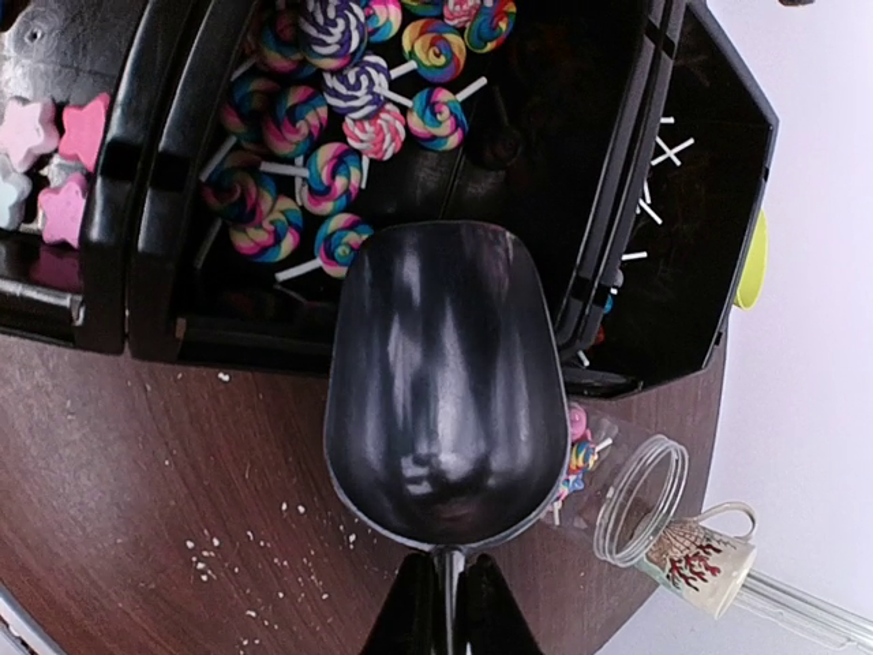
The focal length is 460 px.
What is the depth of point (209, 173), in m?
0.13
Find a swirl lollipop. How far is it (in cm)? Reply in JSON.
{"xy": [341, 238], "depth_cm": 16.2}
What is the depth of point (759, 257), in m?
0.42
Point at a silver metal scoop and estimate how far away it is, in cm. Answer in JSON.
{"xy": [446, 440], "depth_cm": 9.2}
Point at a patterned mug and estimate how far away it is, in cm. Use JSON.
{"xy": [704, 565], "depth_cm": 38.9}
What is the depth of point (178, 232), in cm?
7.5
